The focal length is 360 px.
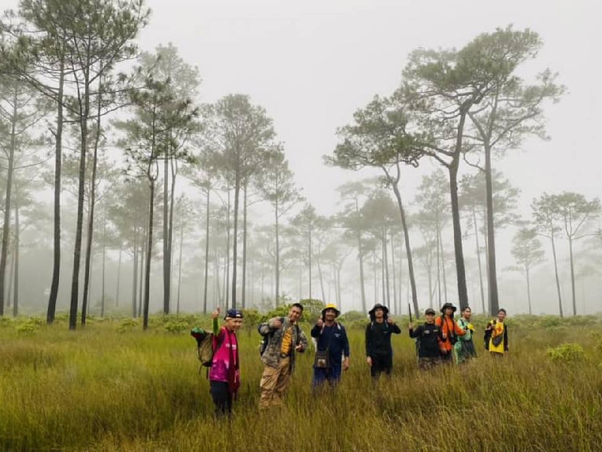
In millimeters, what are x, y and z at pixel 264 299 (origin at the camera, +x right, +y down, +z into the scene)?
(-2512, 5260, 26009)

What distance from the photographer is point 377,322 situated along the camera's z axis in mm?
7106

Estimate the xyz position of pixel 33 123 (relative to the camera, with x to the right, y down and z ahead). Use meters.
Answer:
(-13.23, -5.10, 18.75)

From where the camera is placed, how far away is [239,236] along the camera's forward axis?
4388 cm

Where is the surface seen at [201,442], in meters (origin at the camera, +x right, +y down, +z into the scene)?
(-0.98, 2.16, 3.67)

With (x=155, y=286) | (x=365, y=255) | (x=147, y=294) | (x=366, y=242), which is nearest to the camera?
(x=147, y=294)

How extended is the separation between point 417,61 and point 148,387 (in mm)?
22308

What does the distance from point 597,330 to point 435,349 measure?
12260mm

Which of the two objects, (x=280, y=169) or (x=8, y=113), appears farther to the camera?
(x=280, y=169)

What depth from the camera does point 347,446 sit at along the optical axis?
3.32 metres

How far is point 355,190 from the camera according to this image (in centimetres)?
3693

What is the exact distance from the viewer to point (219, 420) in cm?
457

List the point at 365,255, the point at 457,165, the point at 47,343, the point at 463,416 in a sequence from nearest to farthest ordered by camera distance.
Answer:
the point at 463,416 → the point at 47,343 → the point at 457,165 → the point at 365,255

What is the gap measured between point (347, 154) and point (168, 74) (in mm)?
12686

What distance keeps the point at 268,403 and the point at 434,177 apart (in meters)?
29.9

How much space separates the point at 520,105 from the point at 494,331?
652 inches

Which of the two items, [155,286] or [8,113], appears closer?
[8,113]

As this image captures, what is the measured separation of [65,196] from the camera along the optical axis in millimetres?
78937

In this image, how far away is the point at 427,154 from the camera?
54.7 feet

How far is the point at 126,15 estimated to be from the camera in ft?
43.4

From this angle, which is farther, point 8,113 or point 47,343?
point 8,113

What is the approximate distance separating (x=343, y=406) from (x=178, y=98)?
22.3 m

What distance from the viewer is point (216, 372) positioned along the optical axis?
518 cm
